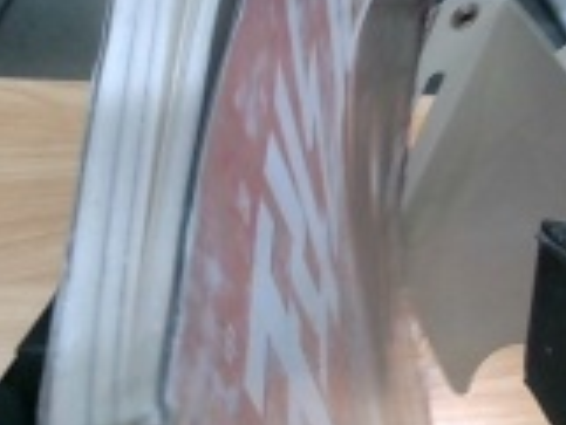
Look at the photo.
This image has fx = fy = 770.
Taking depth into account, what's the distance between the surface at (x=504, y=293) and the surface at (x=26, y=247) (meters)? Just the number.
0.201
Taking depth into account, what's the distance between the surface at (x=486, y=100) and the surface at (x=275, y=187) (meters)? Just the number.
0.204
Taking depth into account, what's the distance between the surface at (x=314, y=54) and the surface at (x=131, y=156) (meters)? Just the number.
0.056
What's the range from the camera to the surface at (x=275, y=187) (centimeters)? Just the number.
7.2
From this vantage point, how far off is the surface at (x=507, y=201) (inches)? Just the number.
10.1
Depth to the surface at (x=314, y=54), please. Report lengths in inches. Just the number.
4.1
